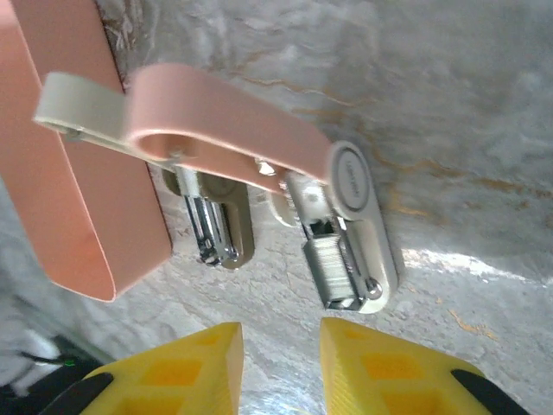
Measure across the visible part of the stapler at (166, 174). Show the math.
Real size ~ 10.6 cm
Endpoints: (48, 76), (253, 247)
Size in pixels = sqrt((253 - 48)**2 + (247 - 76)**2) = 267 px
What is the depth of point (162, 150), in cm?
8.2
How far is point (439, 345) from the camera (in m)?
0.124
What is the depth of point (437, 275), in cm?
11.6
